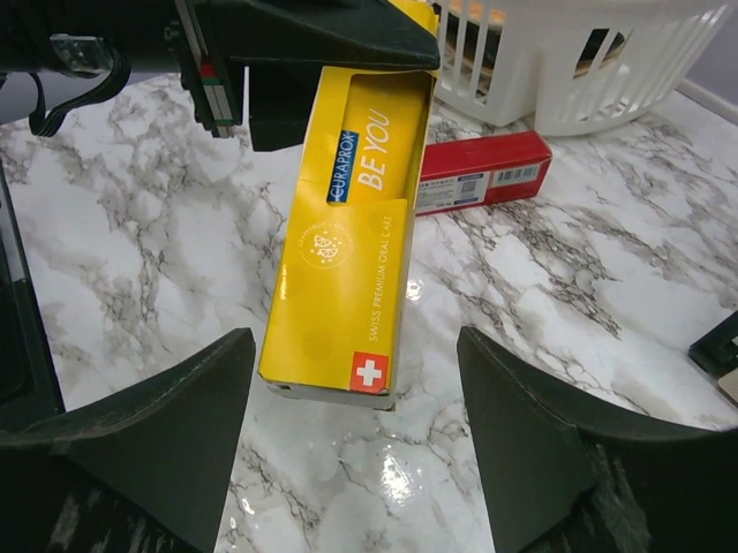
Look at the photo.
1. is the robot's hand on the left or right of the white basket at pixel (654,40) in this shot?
left
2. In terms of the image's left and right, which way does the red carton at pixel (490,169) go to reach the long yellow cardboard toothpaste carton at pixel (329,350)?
left
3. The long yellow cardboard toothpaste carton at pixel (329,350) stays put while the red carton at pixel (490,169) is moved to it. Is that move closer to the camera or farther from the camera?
closer
